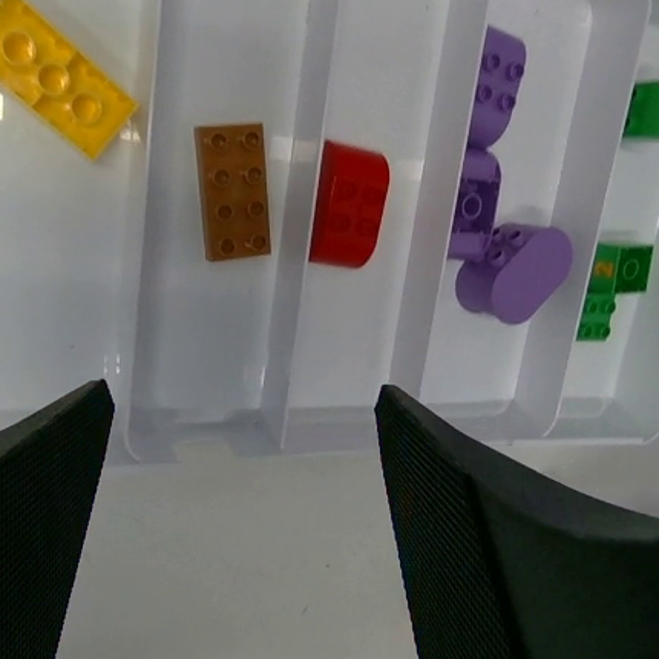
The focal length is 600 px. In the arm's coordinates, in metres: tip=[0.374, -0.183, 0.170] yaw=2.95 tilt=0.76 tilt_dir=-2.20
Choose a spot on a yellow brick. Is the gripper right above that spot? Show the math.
Yellow brick: pixel (16, 45)
Where the gripper would land: (135, 296)
Error right in the picture ≈ -0.047 m
Error up in the picture ≈ 0.105 m
Picture right, in the arm's axes = (cos(yaw), sin(yaw)) = (cos(2.95), sin(2.95)) = (-0.982, 0.190)
Picture up, in the arm's axes = (-sin(yaw), cos(yaw)) = (-0.190, -0.982)
Move = error right × picture right + error up × picture up = -0.047 × (-0.982, 0.190) + 0.105 × (-0.190, -0.982) = (0.026, -0.112) m
Target = tip + move = (0.374, -0.183) + (0.026, -0.112) = (0.400, -0.295) m
Length of the move = √(0.026² + (-0.112)²) = 0.115 m
Lined up (within 0.02 m)? 0.115 ≥ 0.02, so no
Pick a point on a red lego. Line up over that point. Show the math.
Red lego: pixel (353, 183)
Where the gripper would land: (135, 296)
Error right in the picture ≈ 0.103 m
Error up in the picture ≈ 0.055 m
Picture right, in the arm's axes = (cos(yaw), sin(yaw)) = (cos(2.95), sin(2.95)) = (-0.982, 0.190)
Picture up, in the arm's axes = (-sin(yaw), cos(yaw)) = (-0.190, -0.982)
Move = error right × picture right + error up × picture up = 0.103 × (-0.982, 0.190) + 0.055 × (-0.190, -0.982) = (-0.112, -0.034) m
Target = tip + move = (0.374, -0.183) + (-0.112, -0.034) = (0.262, -0.217) m
Length of the move = √((-0.112)² + (-0.034)²) = 0.117 m
Already lined up (within 0.02 m)? 0.117 ≥ 0.02, so no
